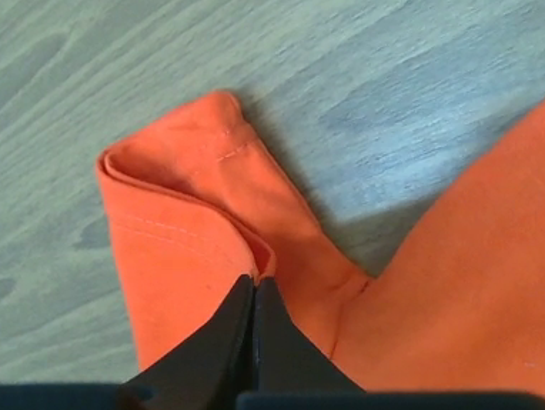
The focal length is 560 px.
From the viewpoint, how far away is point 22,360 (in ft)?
0.873

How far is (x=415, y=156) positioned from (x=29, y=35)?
15.6 centimetres

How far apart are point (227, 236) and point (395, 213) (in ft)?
0.169

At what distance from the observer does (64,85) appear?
0.694ft

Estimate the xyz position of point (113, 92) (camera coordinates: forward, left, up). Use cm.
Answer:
(20.0, 5.7, 4.0)

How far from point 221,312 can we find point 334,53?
82 millimetres

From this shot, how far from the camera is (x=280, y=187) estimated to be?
166 millimetres

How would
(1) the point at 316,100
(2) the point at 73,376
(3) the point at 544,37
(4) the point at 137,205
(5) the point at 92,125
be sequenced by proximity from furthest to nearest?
(2) the point at 73,376 → (5) the point at 92,125 → (4) the point at 137,205 → (1) the point at 316,100 → (3) the point at 544,37

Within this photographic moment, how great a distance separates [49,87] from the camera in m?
0.216

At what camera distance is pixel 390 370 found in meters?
0.161

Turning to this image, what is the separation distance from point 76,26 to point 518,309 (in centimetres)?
17.3

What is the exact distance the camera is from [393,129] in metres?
0.151

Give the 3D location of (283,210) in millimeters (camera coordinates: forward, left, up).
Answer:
(166, -3, -2)

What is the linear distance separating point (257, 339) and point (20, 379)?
218 millimetres

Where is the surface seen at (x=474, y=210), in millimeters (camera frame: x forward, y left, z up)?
(139, -51, -1)

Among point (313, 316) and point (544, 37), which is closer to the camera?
point (544, 37)

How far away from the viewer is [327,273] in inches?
6.54

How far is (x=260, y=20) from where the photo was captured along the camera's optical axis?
165 millimetres

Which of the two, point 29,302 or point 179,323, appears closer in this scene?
point 179,323

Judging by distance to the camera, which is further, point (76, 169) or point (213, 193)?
point (76, 169)

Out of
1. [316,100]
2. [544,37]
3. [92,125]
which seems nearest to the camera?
[544,37]

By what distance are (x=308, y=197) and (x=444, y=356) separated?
0.196 feet

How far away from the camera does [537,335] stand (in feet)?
0.462
